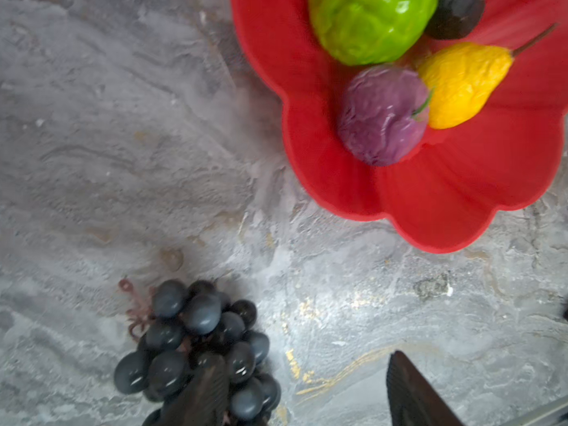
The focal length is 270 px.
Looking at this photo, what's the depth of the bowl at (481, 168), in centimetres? 21.7
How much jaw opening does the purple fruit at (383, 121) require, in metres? 0.052
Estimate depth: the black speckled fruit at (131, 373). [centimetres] 13.1
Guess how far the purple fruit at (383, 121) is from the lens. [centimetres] 16.0
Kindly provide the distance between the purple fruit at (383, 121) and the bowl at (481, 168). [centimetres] 11.1
